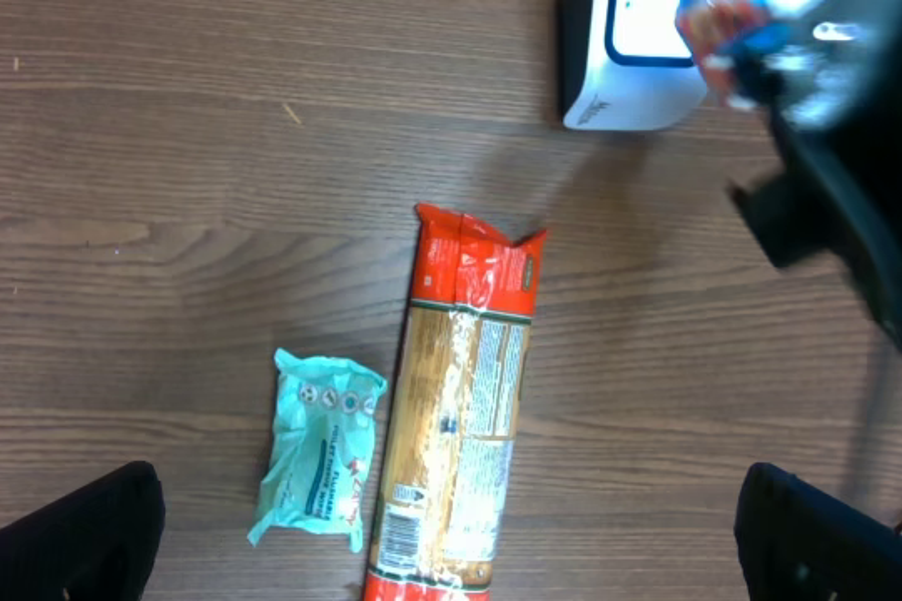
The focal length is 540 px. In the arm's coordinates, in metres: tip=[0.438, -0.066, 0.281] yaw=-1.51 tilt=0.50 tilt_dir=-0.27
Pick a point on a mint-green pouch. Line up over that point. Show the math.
Mint-green pouch: pixel (329, 391)
Where the gripper would land: (368, 358)
Offset right in the image ≈ -0.025 m
Offset up in the image ≈ -0.020 m
Image right, in the arm's axes = (cos(yaw), sin(yaw)) = (cos(-1.51), sin(-1.51)) = (0.061, -0.998)
Image up, in the arm's axes = (-sin(yaw), cos(yaw)) = (0.998, 0.061)
Move = offset right · image right + offset up · image up = -0.025 · (0.061, -0.998) + (-0.020) · (0.998, 0.061) = (-0.021, 0.024) m
Target = tip + move = (0.438, -0.066) + (-0.021, 0.024) = (0.417, -0.042) m
Distance to move = √((-0.021)² + 0.024²) = 0.032 m
Lined up before the move (within 0.02 m)? 0.032 ≥ 0.02, so no
